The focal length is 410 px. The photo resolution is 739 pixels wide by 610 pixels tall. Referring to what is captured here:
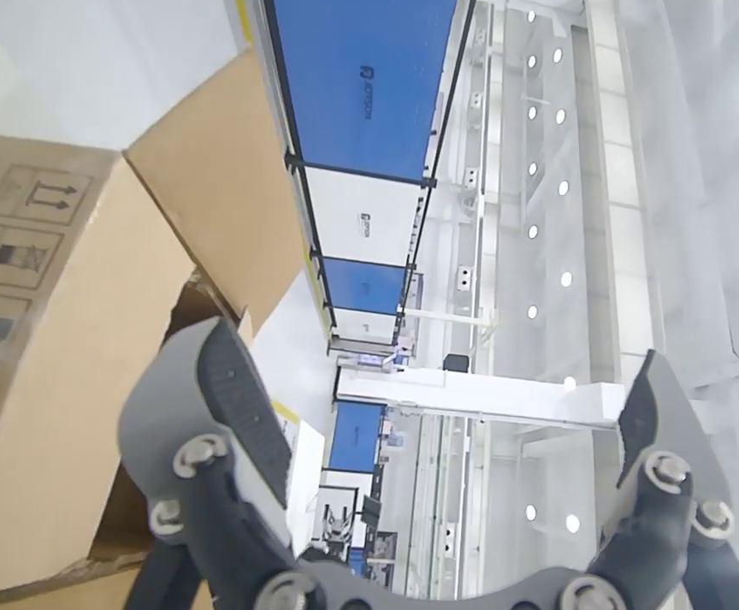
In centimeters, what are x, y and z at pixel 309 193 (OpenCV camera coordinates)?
(-50.3, -94.3, 365.4)

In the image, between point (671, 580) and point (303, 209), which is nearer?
point (671, 580)

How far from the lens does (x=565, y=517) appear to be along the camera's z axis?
510.1cm

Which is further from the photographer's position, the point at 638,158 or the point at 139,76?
the point at 638,158

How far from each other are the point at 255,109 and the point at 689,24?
668.0 centimetres

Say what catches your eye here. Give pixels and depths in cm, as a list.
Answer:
- box (37, 362): 21.4 cm

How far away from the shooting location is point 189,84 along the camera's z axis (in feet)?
6.104

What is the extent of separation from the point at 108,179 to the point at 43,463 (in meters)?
0.154

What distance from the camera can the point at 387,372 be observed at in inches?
255.06

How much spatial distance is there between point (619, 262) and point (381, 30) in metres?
4.071

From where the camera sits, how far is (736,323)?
142.18 inches

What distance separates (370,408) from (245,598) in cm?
705.6

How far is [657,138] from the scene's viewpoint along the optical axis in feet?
16.128

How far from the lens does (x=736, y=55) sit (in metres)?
3.808

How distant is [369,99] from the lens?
2648 millimetres

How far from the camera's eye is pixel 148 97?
159.7 cm

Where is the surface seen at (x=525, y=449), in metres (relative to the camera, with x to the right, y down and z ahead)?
(2.505, 2.348, 6.202)

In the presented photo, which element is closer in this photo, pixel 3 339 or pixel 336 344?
pixel 3 339
